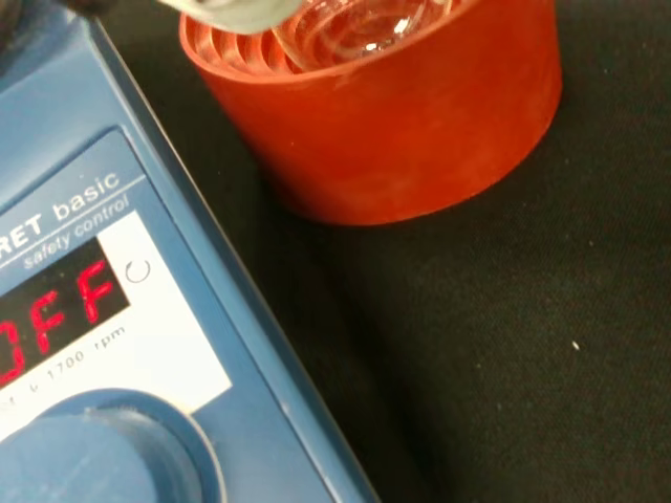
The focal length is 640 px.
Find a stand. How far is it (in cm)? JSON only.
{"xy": [420, 127], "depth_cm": 14.3}
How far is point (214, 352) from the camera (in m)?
0.105
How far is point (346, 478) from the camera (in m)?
0.096
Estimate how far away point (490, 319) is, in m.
0.141
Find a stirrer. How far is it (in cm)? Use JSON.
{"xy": [94, 355], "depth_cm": 10.9}
